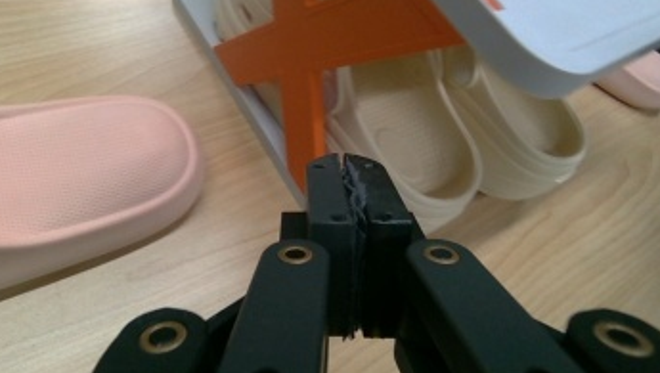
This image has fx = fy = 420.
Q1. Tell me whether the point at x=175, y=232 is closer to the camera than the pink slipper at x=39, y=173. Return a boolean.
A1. false

